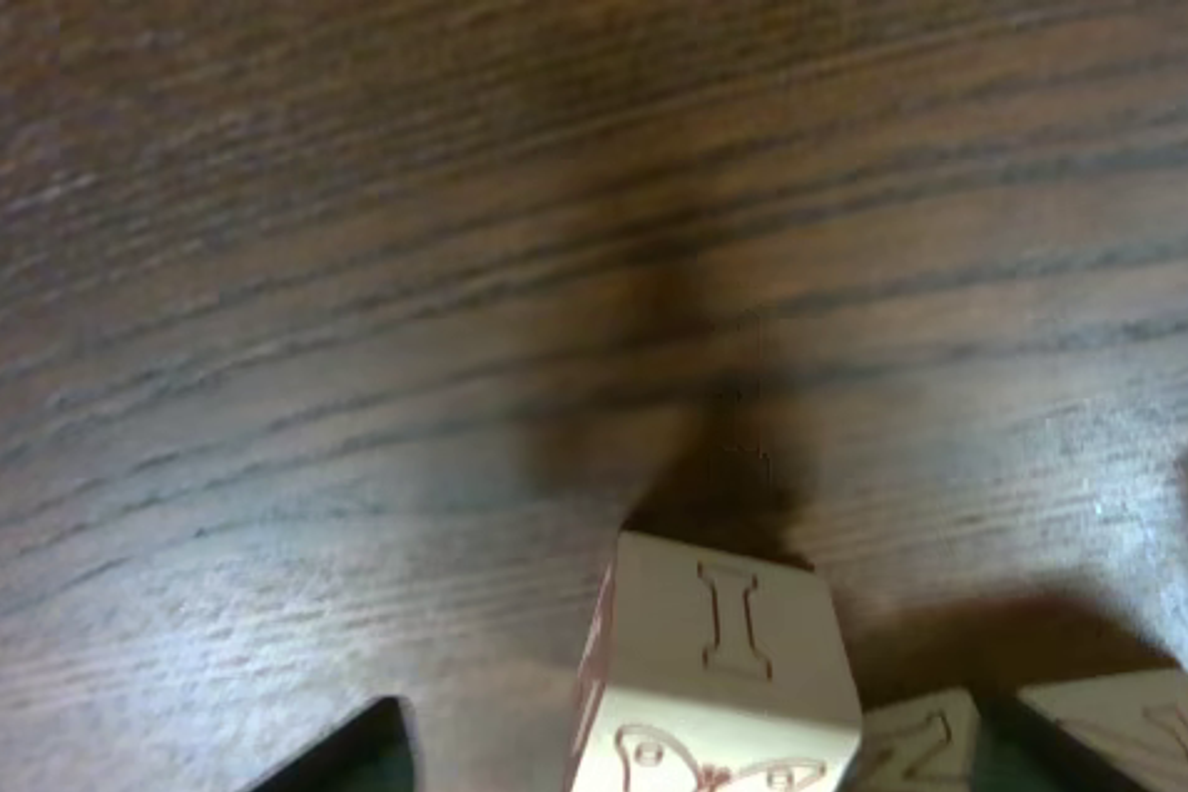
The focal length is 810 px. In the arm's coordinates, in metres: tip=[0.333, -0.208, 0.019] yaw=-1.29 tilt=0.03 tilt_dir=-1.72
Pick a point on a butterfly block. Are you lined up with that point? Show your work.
Butterfly block: at (716, 696)
Going straight down, the gripper lands at: (692, 736)
Offset right in the picture ≈ 0.002 m
Offset up in the picture ≈ 0.008 m
Picture right, in the arm's axes = (cos(yaw), sin(yaw)) = (cos(-1.29), sin(-1.29)) = (0.277, -0.961)
Picture up, in the arm's axes = (-sin(yaw), cos(yaw)) = (0.961, 0.277)
Move = offset right × picture right + offset up × picture up = 0.002 × (0.277, -0.961) + 0.008 × (0.961, 0.277) = (0.008, 0.000) m
Target = tip + move = (0.333, -0.208) + (0.008, 0.000) = (0.341, -0.208) m
Length of the move = √(0.008² + 0.000²) = 0.008 m
Lined up (within 0.02 m)? 0.008 < 0.02, so yes
